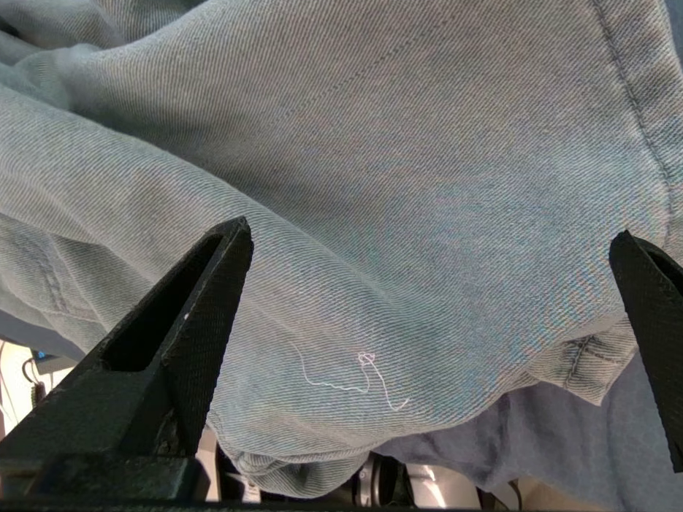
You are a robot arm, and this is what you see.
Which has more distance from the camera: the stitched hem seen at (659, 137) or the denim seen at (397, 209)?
The denim.
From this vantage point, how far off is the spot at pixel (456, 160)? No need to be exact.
~7 inches.
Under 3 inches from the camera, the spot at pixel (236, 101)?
No.
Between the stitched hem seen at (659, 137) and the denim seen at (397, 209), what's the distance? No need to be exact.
~4 inches.
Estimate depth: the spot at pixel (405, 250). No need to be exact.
~8 inches.
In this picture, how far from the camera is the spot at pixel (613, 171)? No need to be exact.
~6 inches.
